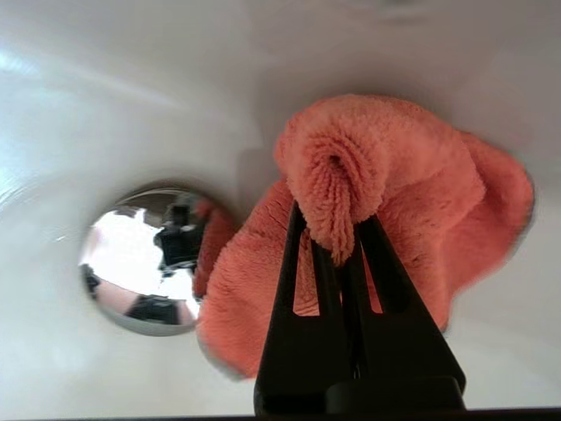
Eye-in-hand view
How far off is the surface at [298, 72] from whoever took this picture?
about 5.8in

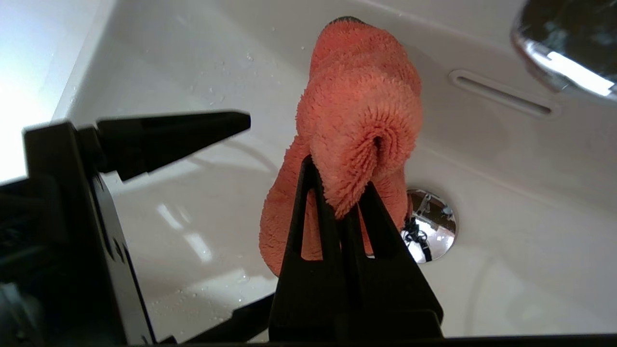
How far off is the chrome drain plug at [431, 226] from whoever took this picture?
about 10.5in

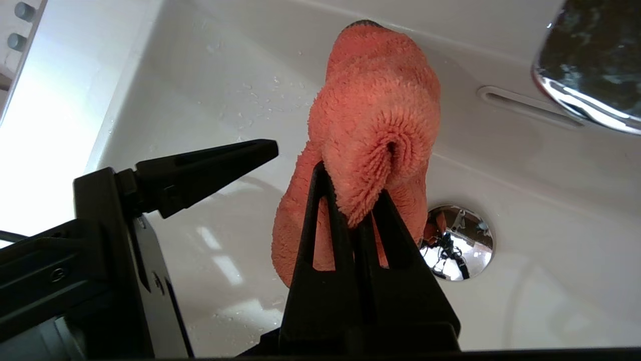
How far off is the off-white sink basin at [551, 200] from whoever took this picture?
about 9.8in

